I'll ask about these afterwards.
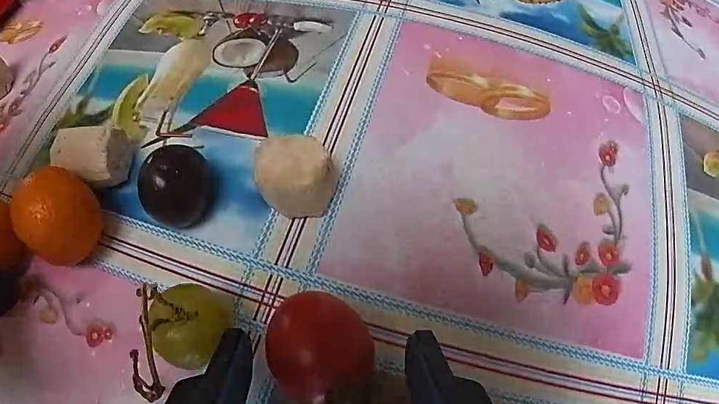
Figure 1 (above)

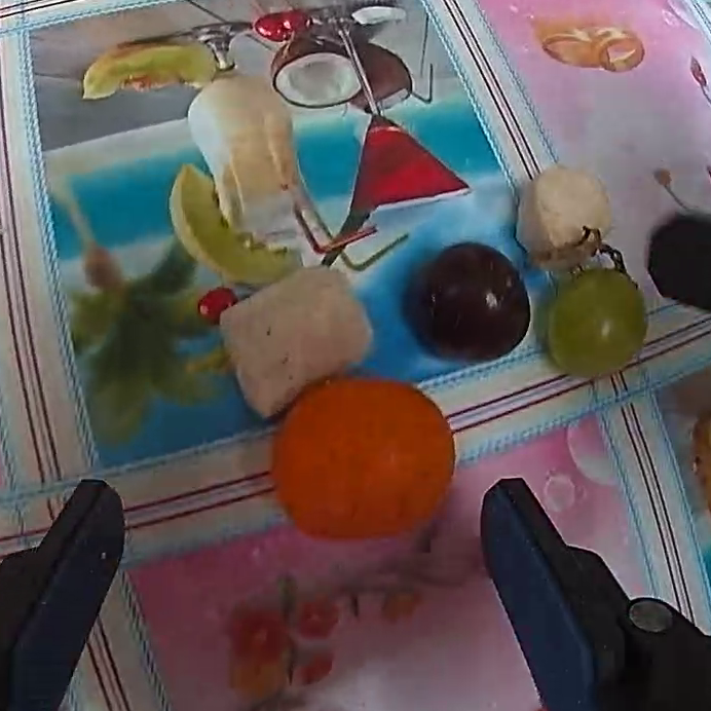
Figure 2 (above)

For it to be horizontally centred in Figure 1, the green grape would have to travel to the right.
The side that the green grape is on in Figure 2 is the right.
